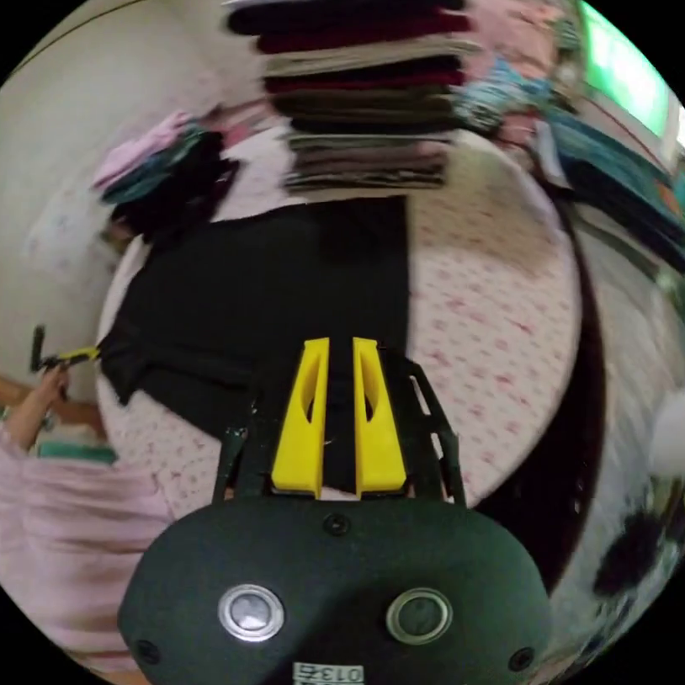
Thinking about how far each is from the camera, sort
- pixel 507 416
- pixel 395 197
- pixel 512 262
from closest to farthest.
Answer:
1. pixel 507 416
2. pixel 512 262
3. pixel 395 197

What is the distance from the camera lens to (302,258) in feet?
1.291

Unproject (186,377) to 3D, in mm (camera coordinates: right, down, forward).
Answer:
(-278, 63, 361)

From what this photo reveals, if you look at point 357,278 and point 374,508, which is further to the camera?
point 357,278

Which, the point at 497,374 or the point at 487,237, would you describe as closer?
the point at 497,374

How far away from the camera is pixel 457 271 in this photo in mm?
329

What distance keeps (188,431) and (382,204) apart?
541 millimetres

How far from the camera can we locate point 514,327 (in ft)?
0.920

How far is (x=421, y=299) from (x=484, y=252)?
147 mm

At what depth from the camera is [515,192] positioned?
0.365 metres

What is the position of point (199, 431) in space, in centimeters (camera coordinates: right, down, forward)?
(-22.9, 14.4, 32.1)

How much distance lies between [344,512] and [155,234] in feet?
2.626

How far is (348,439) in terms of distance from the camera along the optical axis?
0.277 metres

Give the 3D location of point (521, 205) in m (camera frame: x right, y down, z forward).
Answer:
(0.365, -0.273, 0.350)

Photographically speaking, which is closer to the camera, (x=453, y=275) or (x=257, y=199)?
(x=453, y=275)

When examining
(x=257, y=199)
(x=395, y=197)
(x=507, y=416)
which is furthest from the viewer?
(x=257, y=199)

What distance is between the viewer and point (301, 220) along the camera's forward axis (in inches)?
16.93

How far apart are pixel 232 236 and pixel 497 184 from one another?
60.2cm

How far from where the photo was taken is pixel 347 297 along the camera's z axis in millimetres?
349

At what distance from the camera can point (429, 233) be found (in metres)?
0.365

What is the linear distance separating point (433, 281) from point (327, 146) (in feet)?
1.126

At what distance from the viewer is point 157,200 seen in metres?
0.456

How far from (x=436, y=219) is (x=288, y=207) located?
0.305m
